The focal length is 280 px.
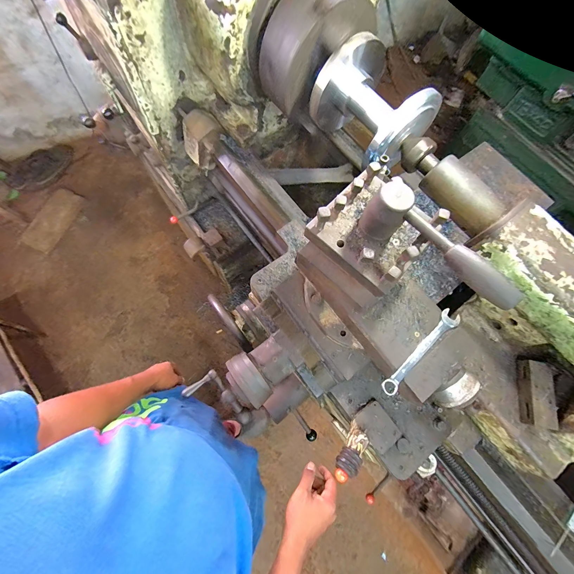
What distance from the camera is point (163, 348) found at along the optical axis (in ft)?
4.652

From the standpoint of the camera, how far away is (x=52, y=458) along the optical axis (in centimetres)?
26.8

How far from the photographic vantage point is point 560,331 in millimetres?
418

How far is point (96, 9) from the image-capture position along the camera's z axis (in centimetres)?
52.2

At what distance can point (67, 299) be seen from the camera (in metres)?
1.507

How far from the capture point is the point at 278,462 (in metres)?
1.291

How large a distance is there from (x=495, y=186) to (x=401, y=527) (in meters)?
1.410

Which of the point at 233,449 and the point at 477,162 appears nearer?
the point at 233,449

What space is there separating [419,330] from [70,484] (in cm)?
47.5

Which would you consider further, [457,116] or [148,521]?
[457,116]

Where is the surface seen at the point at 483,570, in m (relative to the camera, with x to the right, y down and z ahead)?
(0.595, 0.857, 0.839)

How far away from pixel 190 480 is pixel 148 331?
1.254 m

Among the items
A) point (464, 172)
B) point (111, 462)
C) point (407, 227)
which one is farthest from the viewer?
point (464, 172)

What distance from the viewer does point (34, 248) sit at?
5.073ft

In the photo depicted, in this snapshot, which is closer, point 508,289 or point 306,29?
point 508,289

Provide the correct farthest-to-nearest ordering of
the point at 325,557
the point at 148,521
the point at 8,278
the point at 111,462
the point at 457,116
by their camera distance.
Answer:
1. the point at 457,116
2. the point at 8,278
3. the point at 325,557
4. the point at 111,462
5. the point at 148,521

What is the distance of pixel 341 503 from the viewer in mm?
1264

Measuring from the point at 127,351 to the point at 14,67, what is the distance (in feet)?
4.611

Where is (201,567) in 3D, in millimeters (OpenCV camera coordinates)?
(-83, 274, 271)

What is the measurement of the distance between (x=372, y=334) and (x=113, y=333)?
1.465m

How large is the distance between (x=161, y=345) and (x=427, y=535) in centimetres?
149.4

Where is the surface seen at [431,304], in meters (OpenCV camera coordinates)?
(0.249, 0.030, 0.479)

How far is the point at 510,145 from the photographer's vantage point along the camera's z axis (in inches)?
58.95
